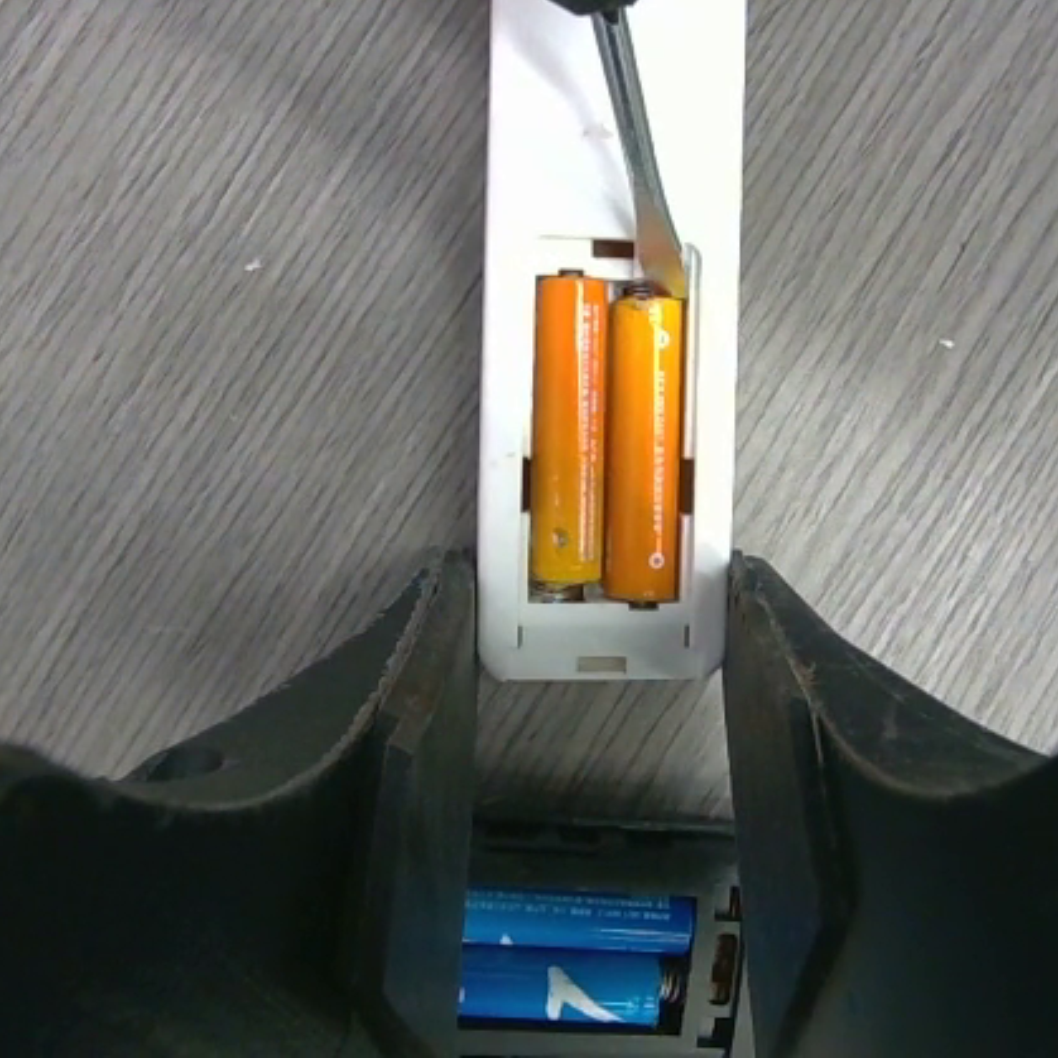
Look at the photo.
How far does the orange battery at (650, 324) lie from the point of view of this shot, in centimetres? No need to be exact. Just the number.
14
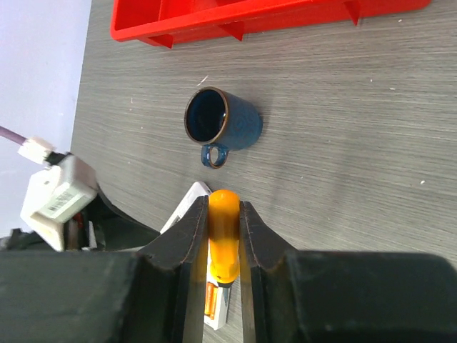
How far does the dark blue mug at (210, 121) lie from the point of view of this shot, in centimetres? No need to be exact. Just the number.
34
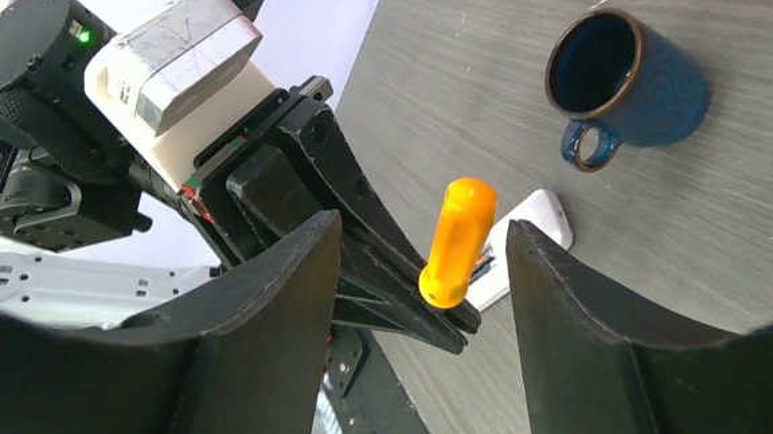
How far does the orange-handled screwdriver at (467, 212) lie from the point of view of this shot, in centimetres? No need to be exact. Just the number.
15
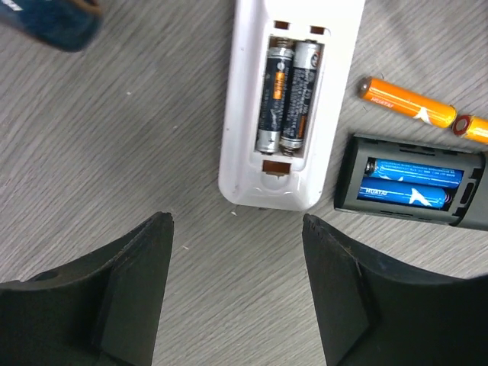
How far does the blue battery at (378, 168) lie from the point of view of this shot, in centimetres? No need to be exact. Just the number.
14
